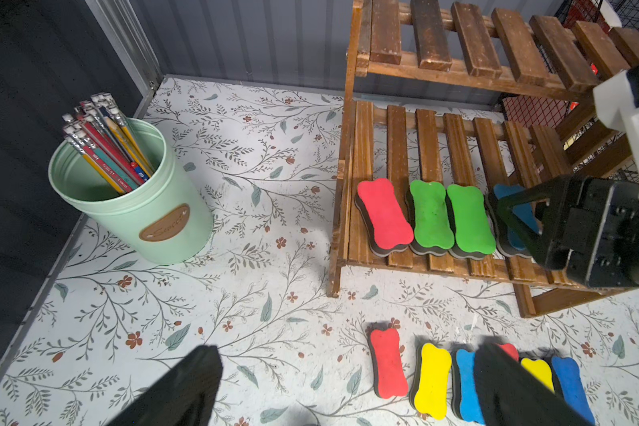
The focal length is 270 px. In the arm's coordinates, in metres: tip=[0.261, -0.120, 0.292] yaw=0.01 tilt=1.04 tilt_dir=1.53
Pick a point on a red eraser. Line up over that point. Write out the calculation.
Red eraser: at (383, 211)
Spot straight below the gripper: (320, 380)
Offset right in the image: about 0.049 m
Offset up in the image: about 0.125 m
Image right, in the arm's axes = (cos(yaw), sin(yaw)) = (cos(0.01), sin(0.01)) = (1.000, 0.010)
Image up, in the arm's axes = (-sin(yaw), cos(yaw)) = (-0.010, 1.000)
Move = offset right * image right + offset up * image up = 0.049 * (1.000, 0.010) + 0.125 * (-0.010, 1.000) = (0.048, 0.125) m
Goal = tip + move = (0.261, -0.120) + (0.048, 0.125) = (0.309, 0.005) m
Distance to move = sqrt(0.048^2 + 0.125^2) = 0.134 m
Lined up already (within 0.02 m)? 0.134 >= 0.02, so no
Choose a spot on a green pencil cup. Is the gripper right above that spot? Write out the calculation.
Green pencil cup: at (134, 197)
Spot straight below the gripper: (320, 380)
Offset right in the image: about -0.192 m
Offset up in the image: about 0.138 m
Image right, in the arm's axes = (cos(yaw), sin(yaw)) = (cos(0.01), sin(0.01)) = (1.000, 0.010)
Image up, in the arm's axes = (-sin(yaw), cos(yaw)) = (-0.010, 1.000)
Move = offset right * image right + offset up * image up = -0.192 * (1.000, 0.010) + 0.138 * (-0.010, 1.000) = (-0.193, 0.136) m
Goal = tip + move = (0.261, -0.120) + (-0.193, 0.136) = (0.068, 0.016) m
Distance to move = sqrt((-0.193)^2 + 0.136^2) = 0.236 m
Lined up (within 0.02 m)? 0.236 >= 0.02, so no
